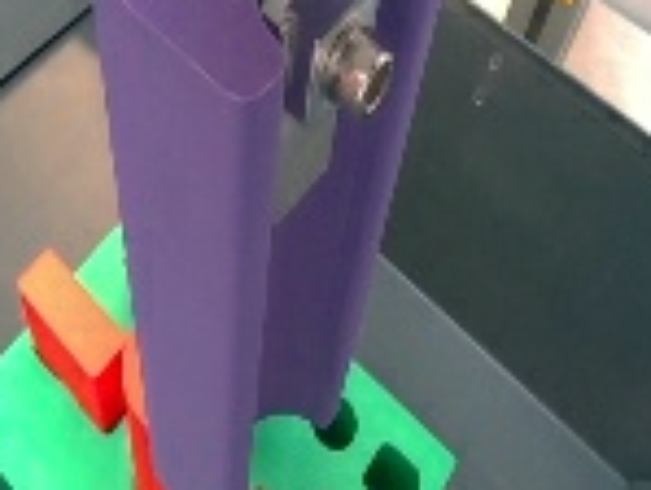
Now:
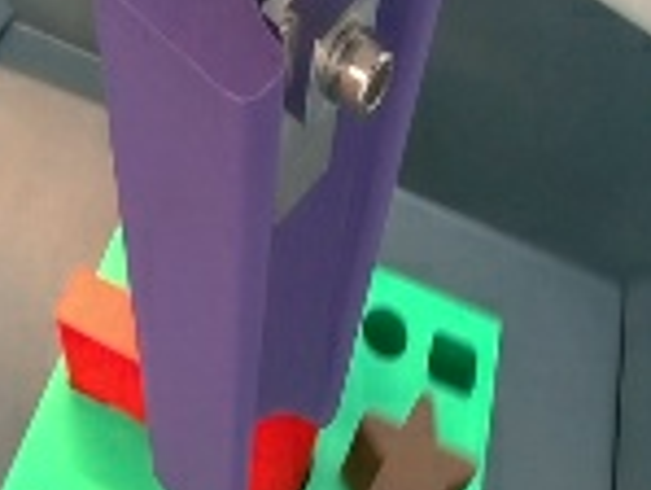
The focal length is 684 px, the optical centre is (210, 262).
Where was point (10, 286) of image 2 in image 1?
[29, 240]
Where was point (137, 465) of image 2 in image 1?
[66, 444]
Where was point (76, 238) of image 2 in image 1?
[98, 219]
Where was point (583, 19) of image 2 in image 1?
[619, 185]
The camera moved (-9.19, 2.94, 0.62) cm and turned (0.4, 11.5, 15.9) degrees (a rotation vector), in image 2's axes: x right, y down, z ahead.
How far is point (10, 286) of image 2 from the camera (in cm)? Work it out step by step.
Same point in image 1: (29, 240)
Lens distortion: small
Without the rotation = (29, 240) rotated by (-0.4, -11.5, -15.9) degrees = (-125, 318)
Disparity in x = -125 − 10 = -135 px
Pixels from centre = -125 − 210 = -335 px
Depth = (focal length × move right − pixels from centre × move ahead) / disparity = (684 × (-9.19) − (-335) × 0.62) / (-135) = (-6285.96 − (-207.7)) / (-135) = -6078.26 / (-135) = 45.0 cm
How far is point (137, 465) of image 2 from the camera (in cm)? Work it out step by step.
Same point in image 1: (66, 444)
Lens distortion: small, but non-square pixels can throw off triangulation
Estimated depth ≈ 35.3 cm
